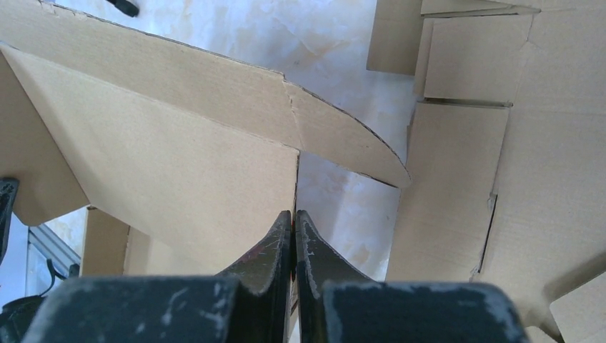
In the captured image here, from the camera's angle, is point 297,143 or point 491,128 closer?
point 297,143

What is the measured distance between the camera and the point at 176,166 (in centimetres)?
21.5

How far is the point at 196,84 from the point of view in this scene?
5.94 inches

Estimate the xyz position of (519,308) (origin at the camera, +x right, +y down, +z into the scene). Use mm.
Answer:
(152, 95, 215)

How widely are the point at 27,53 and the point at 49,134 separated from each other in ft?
0.266

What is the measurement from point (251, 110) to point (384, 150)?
0.064m

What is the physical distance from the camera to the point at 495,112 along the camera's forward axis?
204 mm

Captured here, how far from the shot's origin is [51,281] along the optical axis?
658mm

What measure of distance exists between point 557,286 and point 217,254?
0.809ft

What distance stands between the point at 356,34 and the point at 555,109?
16.8 centimetres

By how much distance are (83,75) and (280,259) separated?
20.4 centimetres

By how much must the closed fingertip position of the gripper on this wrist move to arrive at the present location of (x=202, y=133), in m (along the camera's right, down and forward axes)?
(-0.056, -0.044, 0.034)

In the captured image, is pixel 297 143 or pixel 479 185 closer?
pixel 297 143

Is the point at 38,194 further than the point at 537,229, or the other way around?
the point at 38,194

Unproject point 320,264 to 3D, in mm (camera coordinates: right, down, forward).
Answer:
(5, 25, 84)

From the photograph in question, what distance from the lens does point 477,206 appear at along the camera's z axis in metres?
0.214

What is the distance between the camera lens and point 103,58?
0.174m

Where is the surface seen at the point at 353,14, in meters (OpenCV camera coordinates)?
(0.046, -0.147, 0.284)

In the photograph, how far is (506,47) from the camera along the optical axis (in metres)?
0.200

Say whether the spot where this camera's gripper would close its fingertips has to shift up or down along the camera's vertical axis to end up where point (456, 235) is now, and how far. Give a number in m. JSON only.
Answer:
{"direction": "down", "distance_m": 0.024}

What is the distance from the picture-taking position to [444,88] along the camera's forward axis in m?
0.218

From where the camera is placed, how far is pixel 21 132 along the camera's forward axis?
259mm

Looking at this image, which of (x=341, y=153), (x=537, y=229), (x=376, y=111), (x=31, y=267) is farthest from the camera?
(x=31, y=267)

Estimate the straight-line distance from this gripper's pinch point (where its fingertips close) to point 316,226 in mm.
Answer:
179

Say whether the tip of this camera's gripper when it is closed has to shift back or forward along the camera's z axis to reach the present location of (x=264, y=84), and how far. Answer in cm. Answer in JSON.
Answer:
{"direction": "back", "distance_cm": 2.1}

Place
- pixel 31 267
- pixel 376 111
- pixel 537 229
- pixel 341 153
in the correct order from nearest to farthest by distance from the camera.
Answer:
pixel 341 153, pixel 537 229, pixel 376 111, pixel 31 267

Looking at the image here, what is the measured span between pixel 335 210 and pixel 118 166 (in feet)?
0.652
